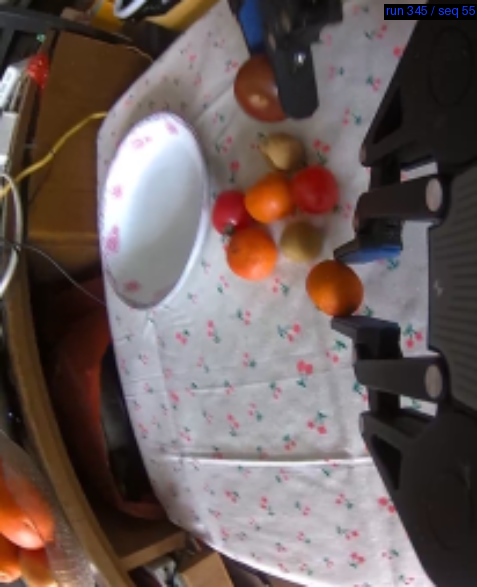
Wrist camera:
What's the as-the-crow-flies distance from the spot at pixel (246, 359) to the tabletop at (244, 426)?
~2.3 inches
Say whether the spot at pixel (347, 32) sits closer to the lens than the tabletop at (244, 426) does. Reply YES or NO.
YES
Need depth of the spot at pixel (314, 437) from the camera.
~7.6 inches
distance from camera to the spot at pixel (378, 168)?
~3.4 inches
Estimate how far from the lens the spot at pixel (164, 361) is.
~12.0 inches
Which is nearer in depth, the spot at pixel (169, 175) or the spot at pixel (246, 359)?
The spot at pixel (246, 359)
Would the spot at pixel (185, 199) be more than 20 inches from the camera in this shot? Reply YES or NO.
NO
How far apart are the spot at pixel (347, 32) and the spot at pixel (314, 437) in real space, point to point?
~11.1 inches
